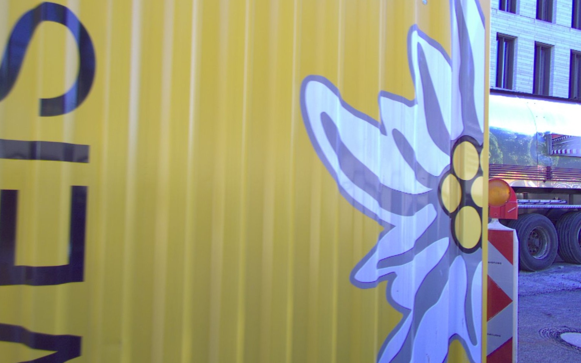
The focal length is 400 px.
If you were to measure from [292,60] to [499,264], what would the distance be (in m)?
7.79

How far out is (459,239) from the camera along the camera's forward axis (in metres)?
6.93

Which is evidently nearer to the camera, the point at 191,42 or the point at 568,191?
the point at 191,42

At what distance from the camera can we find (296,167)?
1692 millimetres

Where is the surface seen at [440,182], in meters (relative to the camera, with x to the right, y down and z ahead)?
(0.77, 0.01, 2.08)

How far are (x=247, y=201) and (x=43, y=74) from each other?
2.59 feet

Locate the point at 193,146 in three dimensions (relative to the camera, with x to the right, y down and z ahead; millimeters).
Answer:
(-405, -140, 1661)

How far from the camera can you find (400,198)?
1.99 meters

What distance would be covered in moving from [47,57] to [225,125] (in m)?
0.67

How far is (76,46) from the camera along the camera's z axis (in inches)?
57.4

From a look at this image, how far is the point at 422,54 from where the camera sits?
2073mm

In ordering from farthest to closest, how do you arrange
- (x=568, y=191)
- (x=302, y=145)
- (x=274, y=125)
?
1. (x=568, y=191)
2. (x=302, y=145)
3. (x=274, y=125)

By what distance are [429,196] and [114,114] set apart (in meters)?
1.54

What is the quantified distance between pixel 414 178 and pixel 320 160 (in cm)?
54

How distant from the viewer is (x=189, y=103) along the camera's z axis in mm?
1470

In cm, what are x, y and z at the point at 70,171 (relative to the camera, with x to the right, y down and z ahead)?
(-72, -3, 130)

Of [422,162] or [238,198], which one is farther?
[422,162]

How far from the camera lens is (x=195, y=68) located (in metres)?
1.65

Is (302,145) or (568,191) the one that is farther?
(568,191)

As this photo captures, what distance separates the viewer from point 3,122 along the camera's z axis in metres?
1.40

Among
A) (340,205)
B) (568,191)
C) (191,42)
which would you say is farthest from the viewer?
(568,191)

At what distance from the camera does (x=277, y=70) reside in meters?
1.76

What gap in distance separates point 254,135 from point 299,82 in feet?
1.03
